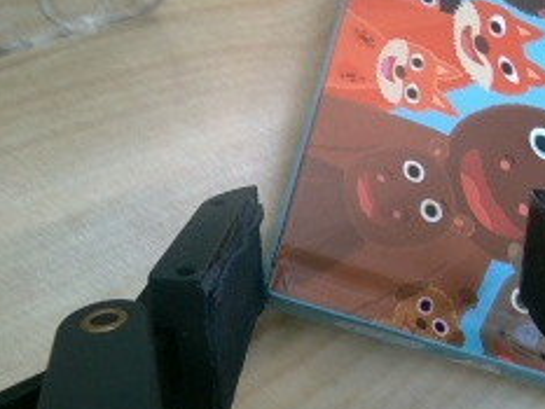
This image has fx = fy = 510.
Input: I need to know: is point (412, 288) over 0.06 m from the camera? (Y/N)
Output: Y.
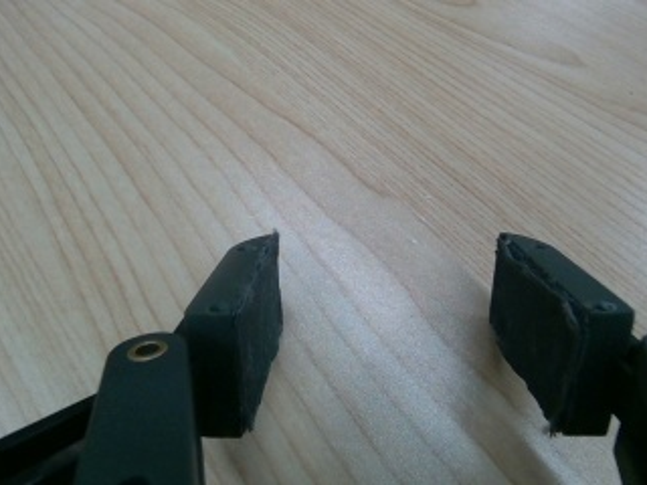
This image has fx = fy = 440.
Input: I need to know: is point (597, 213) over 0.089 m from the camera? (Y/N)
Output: Y.
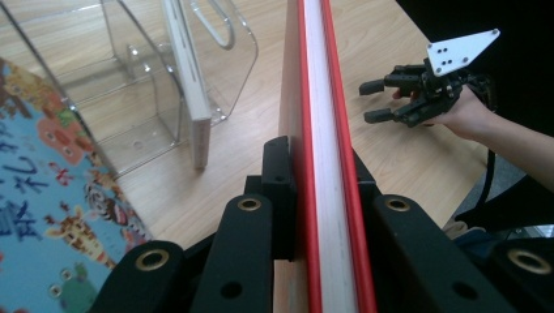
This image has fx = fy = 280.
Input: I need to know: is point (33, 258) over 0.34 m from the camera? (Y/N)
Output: N.
